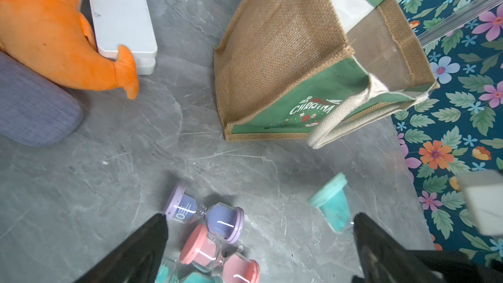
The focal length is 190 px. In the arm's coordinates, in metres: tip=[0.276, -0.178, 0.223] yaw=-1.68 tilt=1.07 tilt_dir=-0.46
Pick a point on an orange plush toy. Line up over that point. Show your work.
Orange plush toy: pixel (46, 32)
Where the gripper would land: (184, 224)
Error right in the picture ≈ -0.178 m
Error up in the picture ≈ 0.166 m
Picture right, in the arm's axes = (cos(yaw), sin(yaw)) = (cos(-1.68), sin(-1.68)) = (-0.109, -0.994)
Picture up, in the arm's axes = (-sin(yaw), cos(yaw)) = (0.994, -0.109)
Move = error right * picture right + error up * picture up = -0.178 * (-0.109, -0.994) + 0.166 * (0.994, -0.109) = (0.184, 0.159) m
New position = tip + move = (0.276, -0.178) + (0.184, 0.159) = (0.460, -0.019) m
Distance to move = sqrt(0.184^2 + 0.159^2) = 0.243 m
Lined up already (within 0.02 m)? 0.243 >= 0.02, so no
